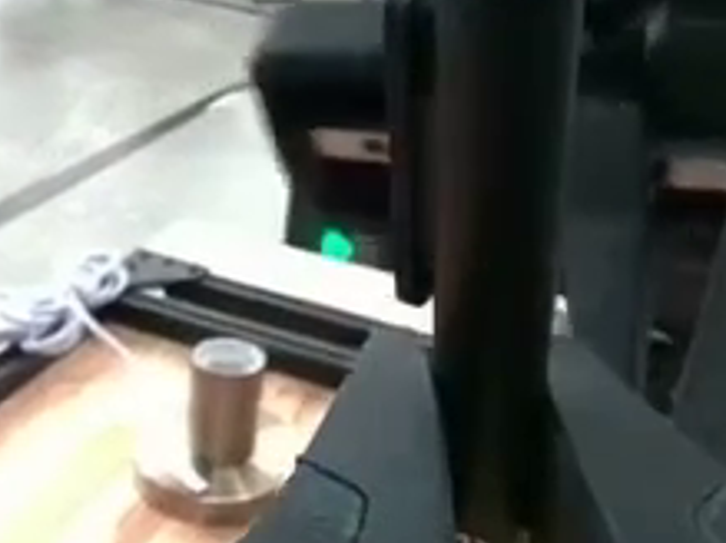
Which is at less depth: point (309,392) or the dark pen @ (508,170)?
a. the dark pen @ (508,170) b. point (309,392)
a

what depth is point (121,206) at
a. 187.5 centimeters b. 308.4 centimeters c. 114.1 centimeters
b

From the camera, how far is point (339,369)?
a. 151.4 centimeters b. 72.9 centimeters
b

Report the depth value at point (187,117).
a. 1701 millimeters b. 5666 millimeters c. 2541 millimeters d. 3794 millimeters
d

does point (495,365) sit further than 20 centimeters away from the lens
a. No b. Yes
a

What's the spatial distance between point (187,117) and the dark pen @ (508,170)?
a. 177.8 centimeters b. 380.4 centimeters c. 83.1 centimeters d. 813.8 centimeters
b

